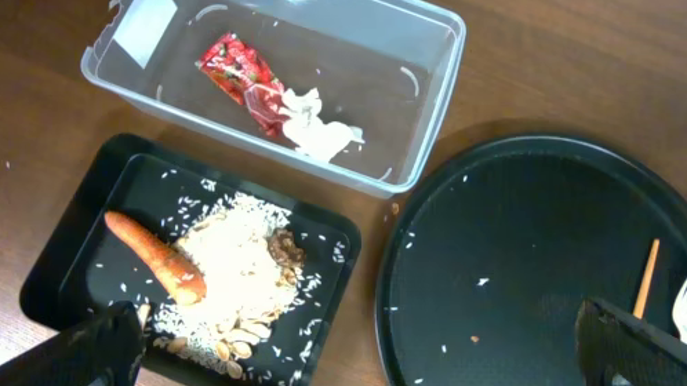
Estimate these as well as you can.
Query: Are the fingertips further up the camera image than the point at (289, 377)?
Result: Yes
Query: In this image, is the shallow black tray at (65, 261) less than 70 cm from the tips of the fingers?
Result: Yes
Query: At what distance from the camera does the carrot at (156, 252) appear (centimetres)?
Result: Approx. 42 cm
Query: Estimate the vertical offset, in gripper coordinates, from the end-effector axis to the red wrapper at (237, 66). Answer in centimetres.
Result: Down by 5 cm
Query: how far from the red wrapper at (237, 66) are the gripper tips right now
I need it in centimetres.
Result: Approx. 44 cm
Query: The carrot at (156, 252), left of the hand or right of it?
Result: Left
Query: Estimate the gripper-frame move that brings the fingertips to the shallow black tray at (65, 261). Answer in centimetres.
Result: Left by 29 cm, then down by 20 cm, then forward by 27 cm
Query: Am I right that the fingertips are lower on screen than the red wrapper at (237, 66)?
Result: Yes
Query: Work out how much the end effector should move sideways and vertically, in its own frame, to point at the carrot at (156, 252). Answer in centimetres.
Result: Left by 20 cm, then down by 19 cm
